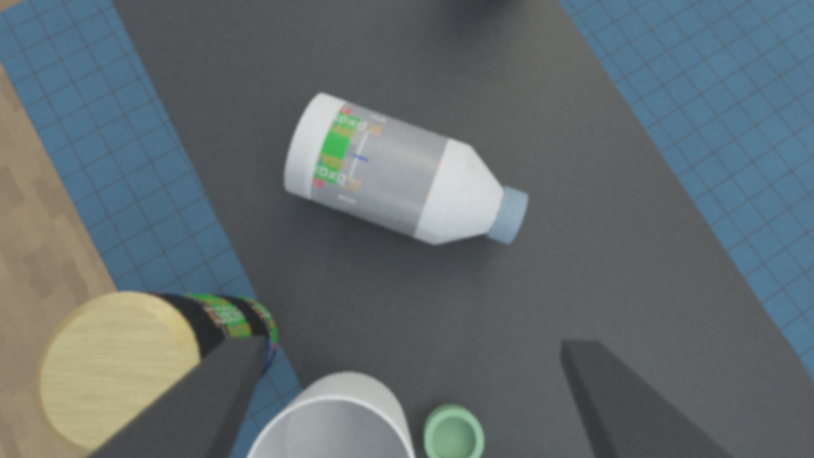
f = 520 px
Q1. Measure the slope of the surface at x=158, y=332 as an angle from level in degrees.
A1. 1

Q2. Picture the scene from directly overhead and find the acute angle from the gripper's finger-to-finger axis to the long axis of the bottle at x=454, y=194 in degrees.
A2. 19

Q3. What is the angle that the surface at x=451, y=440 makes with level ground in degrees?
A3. 0

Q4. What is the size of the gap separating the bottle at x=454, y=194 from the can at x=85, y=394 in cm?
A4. 6.3

